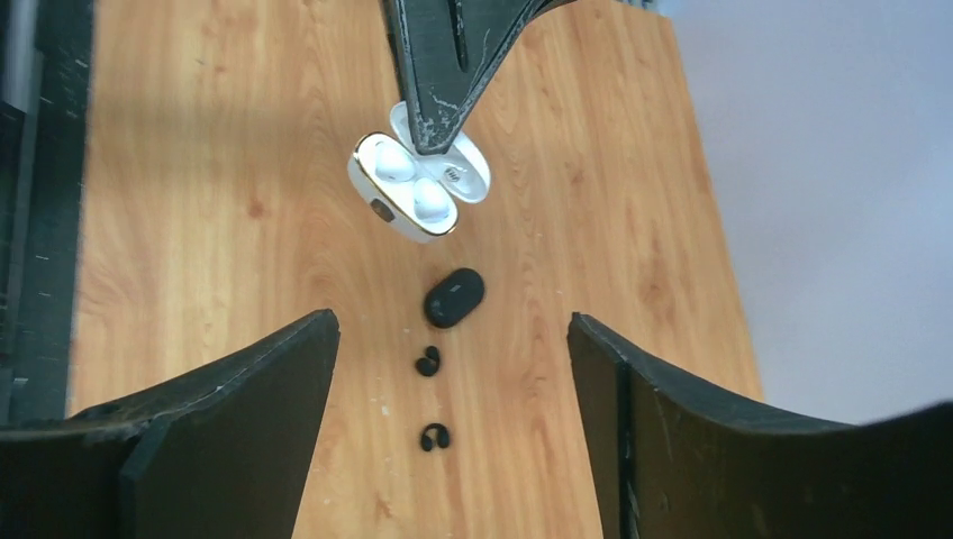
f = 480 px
Q: The black earbud near x=435, y=427 to the white earbud near x=395, y=162, how far?
A: About 28.2cm.
Q: Before I do anything, I need to know how wide the white earbud near x=395, y=162 is.
A: Something like 1.6cm.
Q: Which is closer to the camera if you compare the black earbud near x=435, y=427 and the white earbud near x=395, y=162?
A: the white earbud
